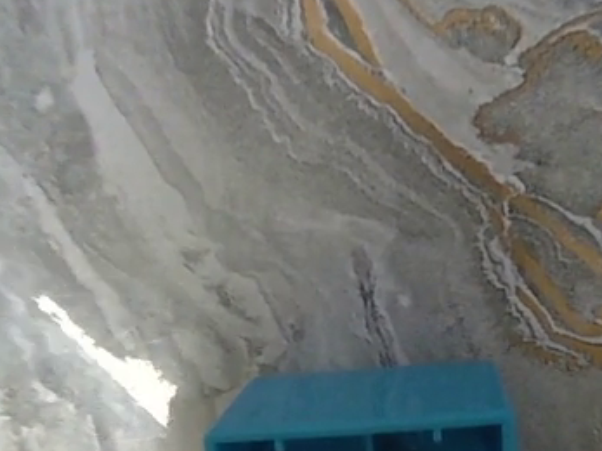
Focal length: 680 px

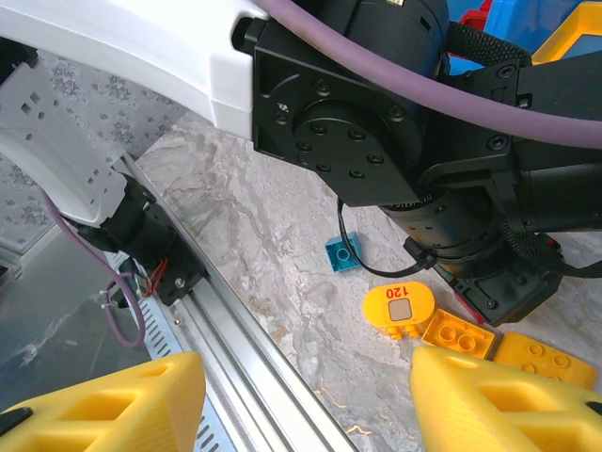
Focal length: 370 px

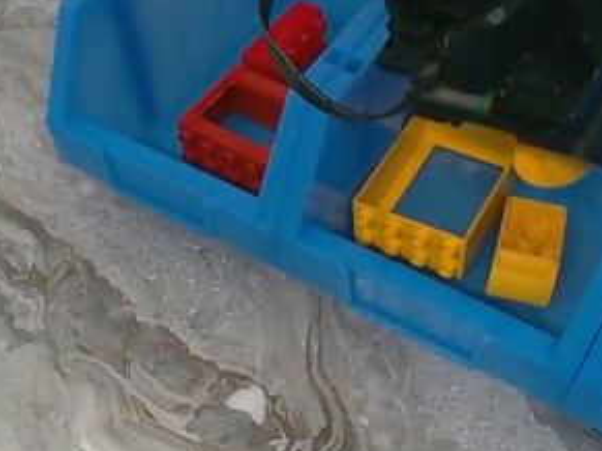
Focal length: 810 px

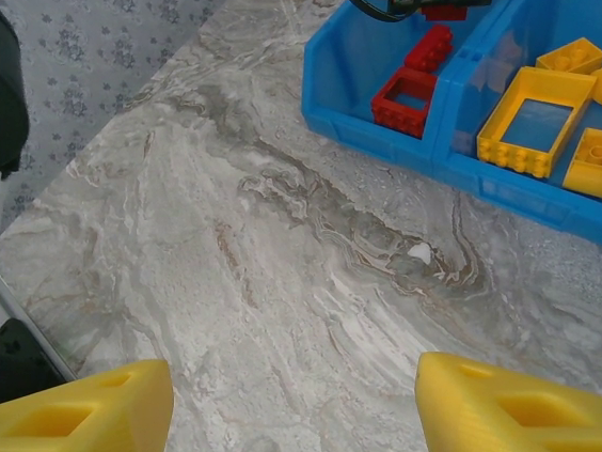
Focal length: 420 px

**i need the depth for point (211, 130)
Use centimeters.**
55.5

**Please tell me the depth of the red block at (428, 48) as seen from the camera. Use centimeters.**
45.7

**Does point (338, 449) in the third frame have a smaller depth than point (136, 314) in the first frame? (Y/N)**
N

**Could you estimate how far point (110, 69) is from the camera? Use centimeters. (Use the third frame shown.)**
45.2

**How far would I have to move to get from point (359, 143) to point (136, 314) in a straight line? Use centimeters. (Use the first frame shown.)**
3.8

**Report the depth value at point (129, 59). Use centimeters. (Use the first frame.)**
9.2

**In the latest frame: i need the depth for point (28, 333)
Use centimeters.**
46.4

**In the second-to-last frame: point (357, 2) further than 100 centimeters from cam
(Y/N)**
N

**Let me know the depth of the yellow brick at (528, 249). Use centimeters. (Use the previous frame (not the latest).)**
42.0

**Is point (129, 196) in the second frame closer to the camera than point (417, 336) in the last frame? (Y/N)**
N

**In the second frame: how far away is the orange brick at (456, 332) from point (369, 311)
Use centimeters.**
7.4

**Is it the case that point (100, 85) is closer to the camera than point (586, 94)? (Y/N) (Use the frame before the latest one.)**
N

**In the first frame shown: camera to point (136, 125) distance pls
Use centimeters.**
9.2

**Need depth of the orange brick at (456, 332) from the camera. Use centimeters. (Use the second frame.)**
30.4

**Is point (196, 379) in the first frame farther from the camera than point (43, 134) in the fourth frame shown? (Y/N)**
N

